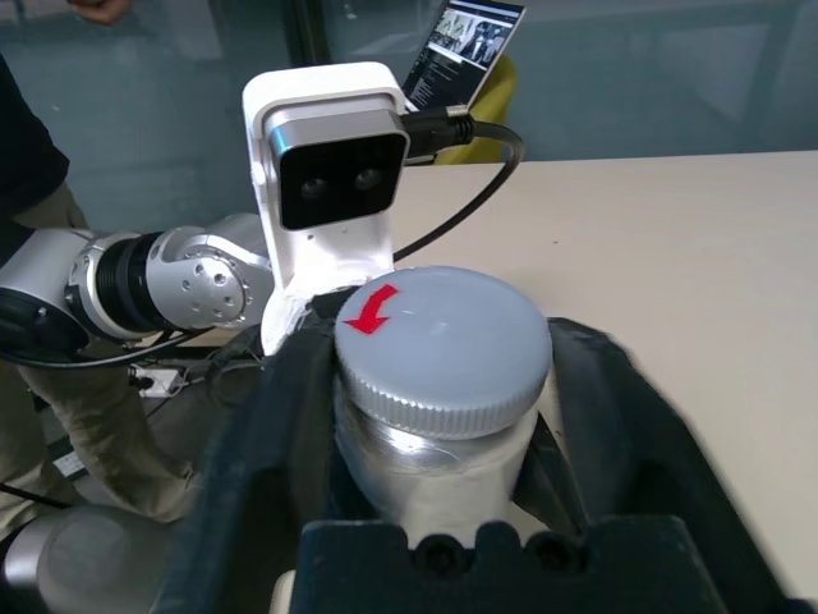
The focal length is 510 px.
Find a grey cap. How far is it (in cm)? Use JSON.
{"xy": [444, 348], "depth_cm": 12.2}
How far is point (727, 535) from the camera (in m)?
0.069
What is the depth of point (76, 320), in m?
0.319
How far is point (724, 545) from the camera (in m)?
0.067
